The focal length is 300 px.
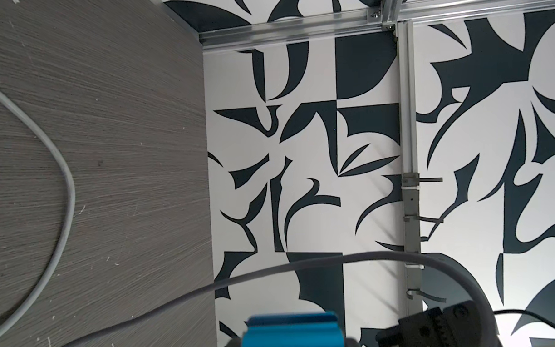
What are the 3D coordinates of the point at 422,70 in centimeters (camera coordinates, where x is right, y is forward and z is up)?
(31.3, 65.3, 20.7)

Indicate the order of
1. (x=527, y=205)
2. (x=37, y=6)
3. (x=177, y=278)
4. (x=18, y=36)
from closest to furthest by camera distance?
(x=18, y=36) < (x=37, y=6) < (x=177, y=278) < (x=527, y=205)

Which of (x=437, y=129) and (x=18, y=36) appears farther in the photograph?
(x=437, y=129)

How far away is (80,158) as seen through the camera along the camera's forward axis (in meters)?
0.379

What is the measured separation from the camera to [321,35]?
2.300 ft

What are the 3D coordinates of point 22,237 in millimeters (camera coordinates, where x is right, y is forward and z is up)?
(-251, 308, -60)

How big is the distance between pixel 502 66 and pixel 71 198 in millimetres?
779

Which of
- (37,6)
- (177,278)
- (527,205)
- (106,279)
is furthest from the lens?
(527,205)

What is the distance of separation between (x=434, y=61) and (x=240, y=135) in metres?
0.459

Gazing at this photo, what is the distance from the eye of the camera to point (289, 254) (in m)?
0.733

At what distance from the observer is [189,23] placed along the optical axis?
2.276ft

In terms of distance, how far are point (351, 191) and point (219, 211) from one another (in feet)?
1.086

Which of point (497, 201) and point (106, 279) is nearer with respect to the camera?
point (106, 279)

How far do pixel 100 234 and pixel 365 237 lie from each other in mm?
524

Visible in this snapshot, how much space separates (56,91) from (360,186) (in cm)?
56.2

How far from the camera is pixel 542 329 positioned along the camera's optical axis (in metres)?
0.601

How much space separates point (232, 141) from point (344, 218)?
0.324m

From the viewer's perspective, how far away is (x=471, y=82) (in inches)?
24.79

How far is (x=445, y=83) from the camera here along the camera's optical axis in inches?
25.27

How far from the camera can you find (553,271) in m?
0.594

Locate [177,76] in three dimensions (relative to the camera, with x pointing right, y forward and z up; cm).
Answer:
(-19.3, 60.5, 17.5)

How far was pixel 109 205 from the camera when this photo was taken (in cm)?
41.7

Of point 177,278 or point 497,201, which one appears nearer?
point 177,278
